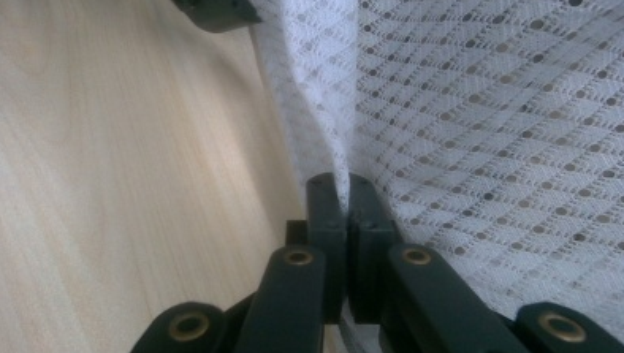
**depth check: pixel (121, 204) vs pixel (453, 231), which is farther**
pixel (121, 204)

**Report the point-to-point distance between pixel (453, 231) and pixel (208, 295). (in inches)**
3.4 inches

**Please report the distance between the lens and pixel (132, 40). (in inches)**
5.6 inches

